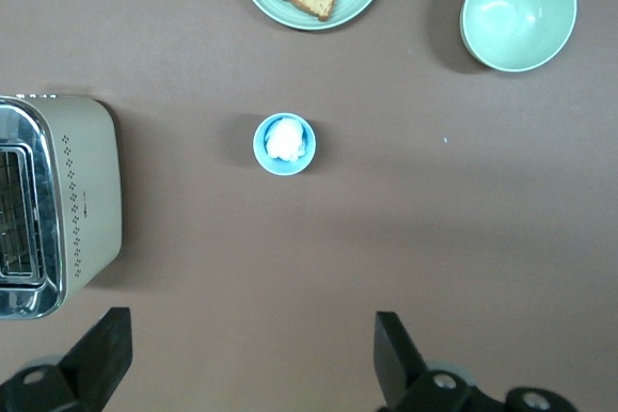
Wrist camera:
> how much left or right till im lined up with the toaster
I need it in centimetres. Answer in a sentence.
The lateral move that lines the hand up with the toaster is 23.9 cm left.
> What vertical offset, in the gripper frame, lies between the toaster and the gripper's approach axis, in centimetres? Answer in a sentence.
In the wrist view, the vertical jog that puts the tool tip in line with the toaster is 6.5 cm up.
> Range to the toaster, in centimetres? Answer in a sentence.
Seen from the camera, the toaster lies at a depth of 42.7 cm.
